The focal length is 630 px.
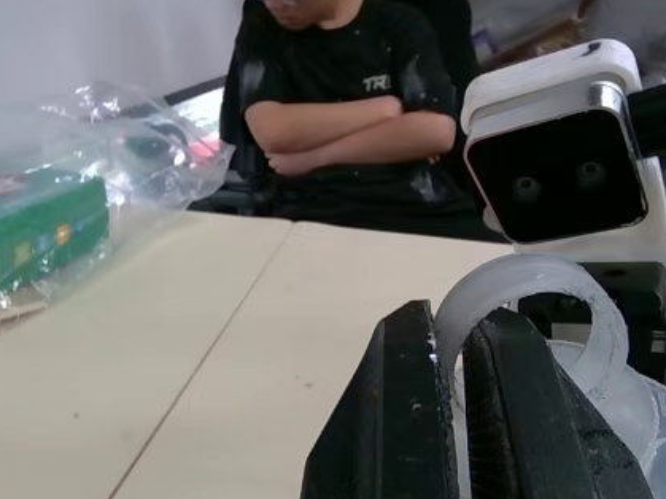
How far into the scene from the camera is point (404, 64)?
1.101 m

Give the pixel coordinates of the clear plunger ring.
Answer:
(604, 342)

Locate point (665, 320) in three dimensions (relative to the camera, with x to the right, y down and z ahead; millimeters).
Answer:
(86, 18, 156)

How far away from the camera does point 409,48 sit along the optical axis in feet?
3.609

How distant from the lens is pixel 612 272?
17.4cm

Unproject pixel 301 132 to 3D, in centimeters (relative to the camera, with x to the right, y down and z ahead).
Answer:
(-5.2, -20.0, 109.3)

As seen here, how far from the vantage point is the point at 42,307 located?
0.535 meters

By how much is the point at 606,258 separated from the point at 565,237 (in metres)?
0.015

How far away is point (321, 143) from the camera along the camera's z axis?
43.30 inches

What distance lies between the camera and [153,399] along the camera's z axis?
43.3 cm

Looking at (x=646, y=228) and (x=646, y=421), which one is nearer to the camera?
(x=646, y=421)

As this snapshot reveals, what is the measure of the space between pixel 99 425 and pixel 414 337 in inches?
14.95

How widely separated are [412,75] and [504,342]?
1.075 meters

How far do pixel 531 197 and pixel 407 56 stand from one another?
3.246 feet

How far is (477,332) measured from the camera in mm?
84

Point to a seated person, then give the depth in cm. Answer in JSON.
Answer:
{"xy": [336, 80], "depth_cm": 110.6}

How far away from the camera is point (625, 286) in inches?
6.50

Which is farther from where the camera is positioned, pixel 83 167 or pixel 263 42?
pixel 263 42
